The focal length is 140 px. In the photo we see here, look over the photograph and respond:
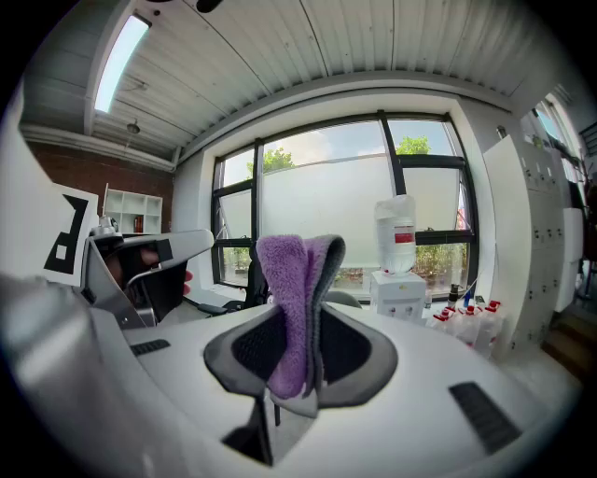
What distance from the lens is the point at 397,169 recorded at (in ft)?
3.688

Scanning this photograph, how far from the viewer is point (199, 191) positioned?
5.781ft

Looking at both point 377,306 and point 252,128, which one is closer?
point 377,306

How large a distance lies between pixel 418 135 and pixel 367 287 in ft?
5.789

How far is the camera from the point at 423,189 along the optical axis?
109.2cm

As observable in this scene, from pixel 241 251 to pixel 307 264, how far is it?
202.2 centimetres

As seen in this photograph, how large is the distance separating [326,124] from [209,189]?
6.368ft

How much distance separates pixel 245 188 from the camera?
1787mm

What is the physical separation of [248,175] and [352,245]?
5.437ft

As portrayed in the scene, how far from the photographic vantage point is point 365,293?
53.42 inches

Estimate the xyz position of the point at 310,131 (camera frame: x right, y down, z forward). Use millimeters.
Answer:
(86, -1293, 1503)

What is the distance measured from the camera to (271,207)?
171.6cm

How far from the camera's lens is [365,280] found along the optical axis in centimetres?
136.4

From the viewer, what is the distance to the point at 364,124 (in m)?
1.288

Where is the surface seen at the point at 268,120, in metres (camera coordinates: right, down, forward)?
(-0.419, -1.376, 1.384)

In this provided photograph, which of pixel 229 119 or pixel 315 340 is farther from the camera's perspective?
pixel 229 119

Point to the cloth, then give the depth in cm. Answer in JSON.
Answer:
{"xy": [296, 299], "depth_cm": 9.4}

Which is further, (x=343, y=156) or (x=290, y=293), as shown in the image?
(x=343, y=156)
